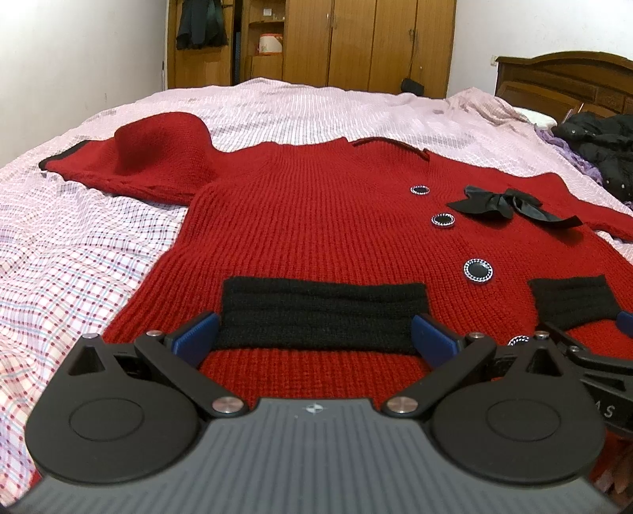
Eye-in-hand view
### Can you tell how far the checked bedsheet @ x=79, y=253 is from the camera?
6.3 inches

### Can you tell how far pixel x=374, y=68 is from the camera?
91.7 inches

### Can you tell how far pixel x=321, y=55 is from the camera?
88.2 inches

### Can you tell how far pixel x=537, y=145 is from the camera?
26.4 inches

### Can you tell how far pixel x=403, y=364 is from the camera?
5.2 inches

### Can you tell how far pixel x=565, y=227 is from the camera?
9.8 inches

